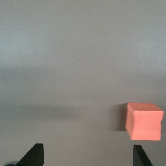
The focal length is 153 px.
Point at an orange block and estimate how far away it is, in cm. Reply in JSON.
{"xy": [144, 122], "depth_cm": 29.5}
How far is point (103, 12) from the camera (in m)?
0.306
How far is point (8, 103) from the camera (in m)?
0.346
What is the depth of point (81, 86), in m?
0.339
